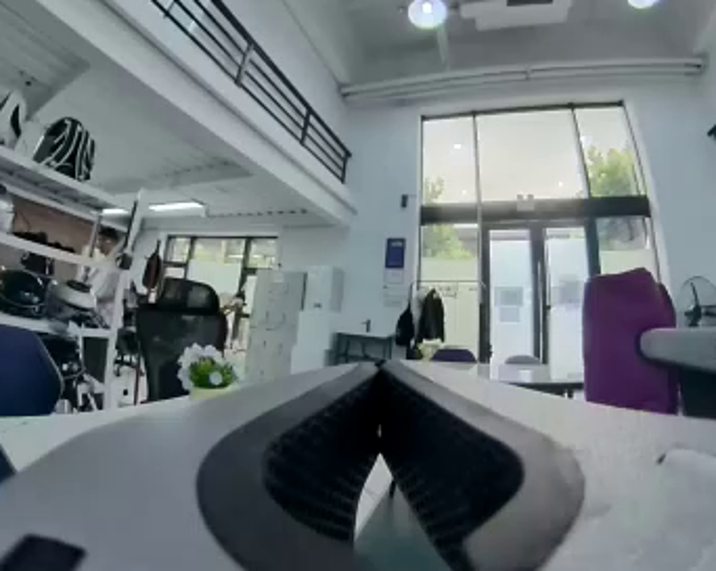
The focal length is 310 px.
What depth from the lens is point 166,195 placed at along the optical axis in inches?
164.54

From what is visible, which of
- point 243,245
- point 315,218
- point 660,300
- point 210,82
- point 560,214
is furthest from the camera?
point 243,245

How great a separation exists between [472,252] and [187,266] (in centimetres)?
518.5

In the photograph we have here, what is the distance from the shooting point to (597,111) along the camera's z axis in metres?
3.847

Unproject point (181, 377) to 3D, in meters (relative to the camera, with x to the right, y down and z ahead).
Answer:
(-0.476, 0.267, 0.831)

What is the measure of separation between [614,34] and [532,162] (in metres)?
2.730

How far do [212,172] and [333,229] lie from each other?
1.991m

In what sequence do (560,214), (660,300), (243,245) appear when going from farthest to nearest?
(243,245)
(560,214)
(660,300)

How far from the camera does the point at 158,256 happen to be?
2261 millimetres

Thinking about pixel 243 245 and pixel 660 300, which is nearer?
pixel 660 300

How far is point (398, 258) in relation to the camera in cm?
448.3

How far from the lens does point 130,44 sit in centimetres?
142.9

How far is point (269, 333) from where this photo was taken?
464.4cm

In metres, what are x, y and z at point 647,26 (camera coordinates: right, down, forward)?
(4.730, -3.853, 2.776)

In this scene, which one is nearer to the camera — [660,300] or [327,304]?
[660,300]

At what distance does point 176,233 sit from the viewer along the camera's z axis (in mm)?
5870

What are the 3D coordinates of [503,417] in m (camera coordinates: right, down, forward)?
(0.035, 0.034, 0.074)

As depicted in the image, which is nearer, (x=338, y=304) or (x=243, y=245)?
(x=338, y=304)

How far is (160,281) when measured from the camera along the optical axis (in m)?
2.266

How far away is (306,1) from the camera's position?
10.608 ft

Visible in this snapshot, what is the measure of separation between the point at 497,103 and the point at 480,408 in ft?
18.315

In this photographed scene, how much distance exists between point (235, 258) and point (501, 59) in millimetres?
5657

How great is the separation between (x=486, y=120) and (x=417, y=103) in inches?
47.86
